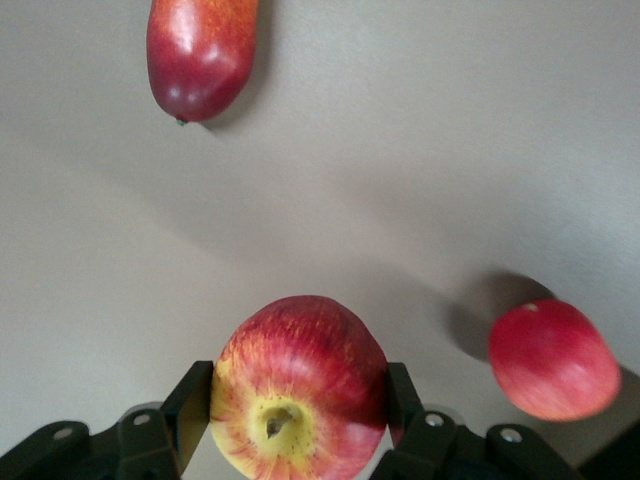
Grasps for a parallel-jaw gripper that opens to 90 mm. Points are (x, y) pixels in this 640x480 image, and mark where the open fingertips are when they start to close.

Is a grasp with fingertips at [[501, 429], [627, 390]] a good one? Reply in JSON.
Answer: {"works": false, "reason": "slips"}

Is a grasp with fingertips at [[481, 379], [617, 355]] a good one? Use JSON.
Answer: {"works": true}

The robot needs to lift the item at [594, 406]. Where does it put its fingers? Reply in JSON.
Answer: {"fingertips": [[484, 382], [611, 325]]}

